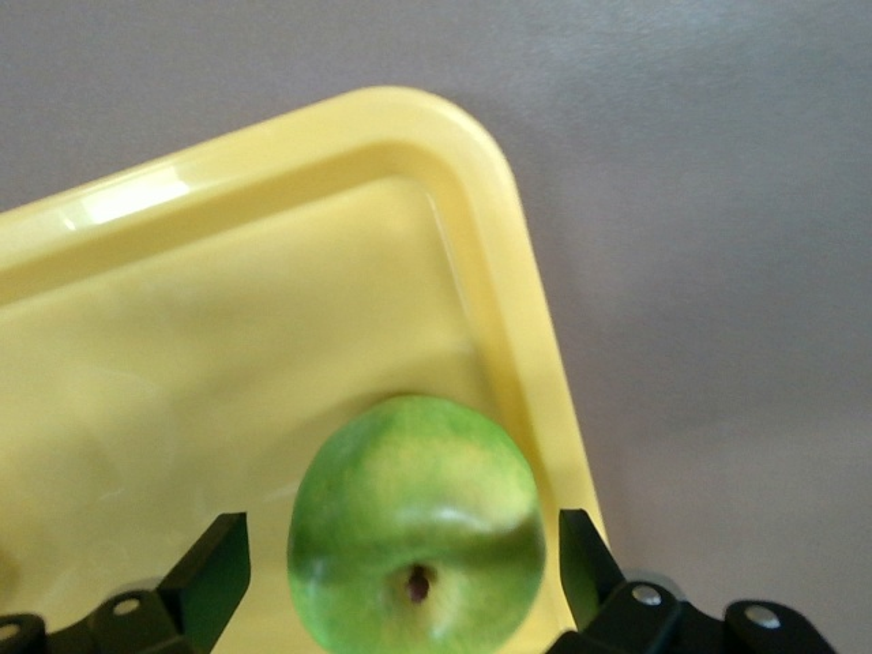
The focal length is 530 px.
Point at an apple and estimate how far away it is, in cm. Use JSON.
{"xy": [416, 525], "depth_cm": 13.6}
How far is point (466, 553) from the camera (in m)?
0.138
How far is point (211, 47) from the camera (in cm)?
16.4
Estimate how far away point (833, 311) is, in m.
0.194
